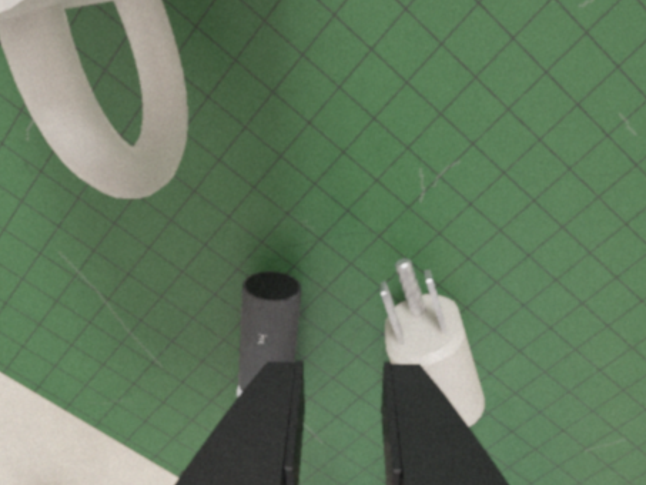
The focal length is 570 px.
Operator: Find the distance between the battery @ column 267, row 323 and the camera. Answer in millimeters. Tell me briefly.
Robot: From the viewpoint of this photo, the battery @ column 267, row 323 is 169mm away.
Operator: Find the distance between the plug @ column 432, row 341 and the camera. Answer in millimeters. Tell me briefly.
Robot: From the viewpoint of this photo, the plug @ column 432, row 341 is 158mm away.
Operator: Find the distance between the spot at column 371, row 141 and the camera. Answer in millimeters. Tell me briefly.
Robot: From the viewpoint of this photo, the spot at column 371, row 141 is 162mm away.
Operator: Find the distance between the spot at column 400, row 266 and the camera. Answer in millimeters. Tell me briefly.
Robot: From the viewpoint of this photo, the spot at column 400, row 266 is 164mm away.
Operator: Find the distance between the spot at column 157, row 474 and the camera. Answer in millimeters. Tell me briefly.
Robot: From the viewpoint of this photo, the spot at column 157, row 474 is 1450mm away.
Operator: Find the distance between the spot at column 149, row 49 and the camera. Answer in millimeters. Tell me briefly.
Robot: From the viewpoint of this photo, the spot at column 149, row 49 is 129mm away.
